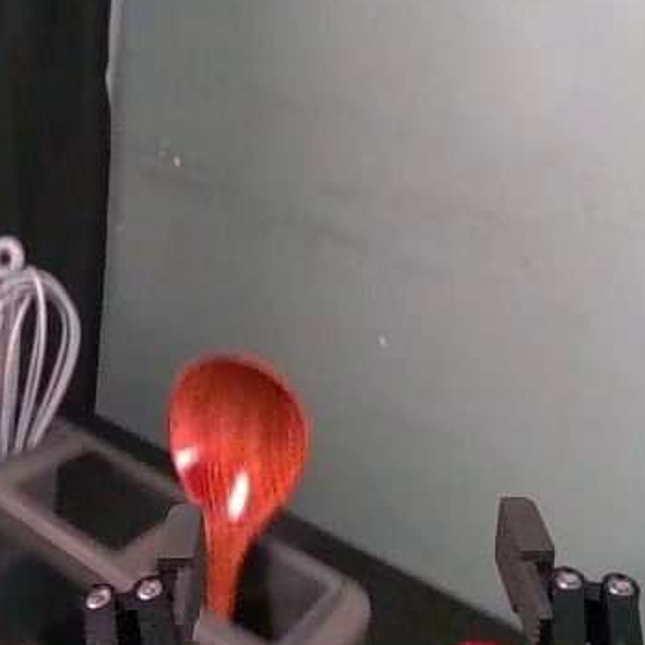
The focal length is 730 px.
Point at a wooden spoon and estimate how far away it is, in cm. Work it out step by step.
Pixel: (235, 420)
Opposite edges: (239, 355), (239, 575)
Apparent size = 575 - 355 = 220 px
True size ≈ 9.0 cm
Distance from the camera = focal length * true size / apparent size = 730 * 9.0 / 220 = 29.9 cm
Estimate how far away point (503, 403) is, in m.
0.802
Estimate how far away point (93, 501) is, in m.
0.309
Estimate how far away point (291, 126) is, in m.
0.866
